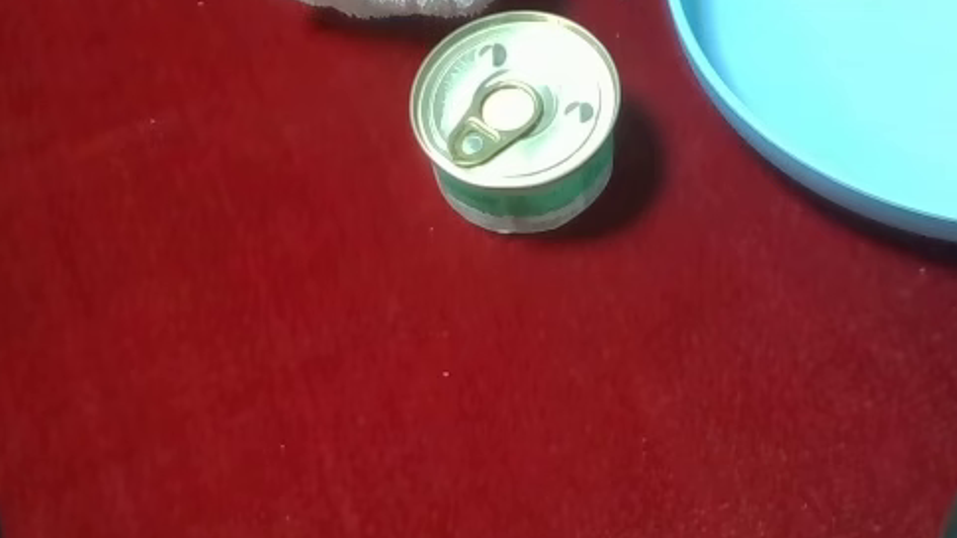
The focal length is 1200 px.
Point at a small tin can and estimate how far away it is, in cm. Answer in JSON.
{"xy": [515, 97], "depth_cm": 38.6}
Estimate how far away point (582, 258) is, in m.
0.40
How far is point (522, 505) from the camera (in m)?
0.37
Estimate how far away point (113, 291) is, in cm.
42.9
